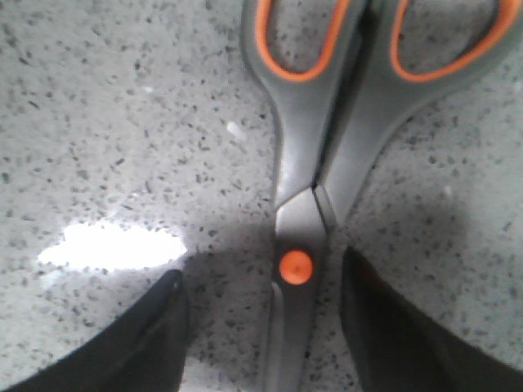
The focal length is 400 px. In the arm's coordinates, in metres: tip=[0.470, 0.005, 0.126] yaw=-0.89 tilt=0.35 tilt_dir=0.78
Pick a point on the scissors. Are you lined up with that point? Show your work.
Scissors: pixel (325, 155)
Where the gripper would land: (270, 288)
Offset right in the image ~ 0.018 m
Offset up in the image ~ 0.041 m
Image right, in the arm's axes = (cos(yaw), sin(yaw)) = (cos(-0.89), sin(-0.89)) = (0.629, -0.777)
Image up, in the arm's axes = (-sin(yaw), cos(yaw)) = (0.777, 0.629)
Move = offset right * image right + offset up * image up = 0.018 * (0.629, -0.777) + 0.041 * (0.777, 0.629) = (0.043, 0.012) m
Goal = tip + move = (0.470, 0.005) + (0.043, 0.012) = (0.513, 0.017) m
Distance to move = sqrt(0.043**2 + 0.012**2) = 0.045 m
Lined up (within 0.02 m)? 0.045 >= 0.02, so no
